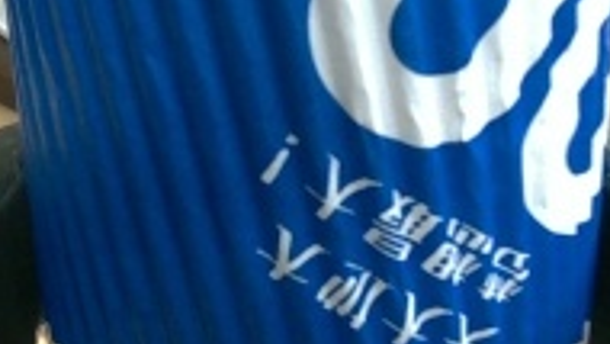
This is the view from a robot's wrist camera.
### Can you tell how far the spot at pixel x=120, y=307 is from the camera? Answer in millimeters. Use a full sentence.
In camera coordinates, the spot at pixel x=120, y=307 has a depth of 64 millimeters.

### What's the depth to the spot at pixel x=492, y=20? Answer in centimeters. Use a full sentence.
The distance from the camera to the spot at pixel x=492, y=20 is 5.3 centimeters.

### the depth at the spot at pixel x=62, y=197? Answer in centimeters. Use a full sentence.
Relative to the camera, the spot at pixel x=62, y=197 sits at a depth of 6.4 centimeters.

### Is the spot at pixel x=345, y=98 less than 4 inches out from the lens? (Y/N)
Y

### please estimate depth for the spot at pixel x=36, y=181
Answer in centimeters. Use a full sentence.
The spot at pixel x=36, y=181 appears at a camera distance of 6.7 centimeters.

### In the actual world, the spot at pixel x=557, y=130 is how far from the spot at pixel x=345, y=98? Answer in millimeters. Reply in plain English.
Straight-line distance, the spot at pixel x=557, y=130 to the spot at pixel x=345, y=98: 20 millimeters.

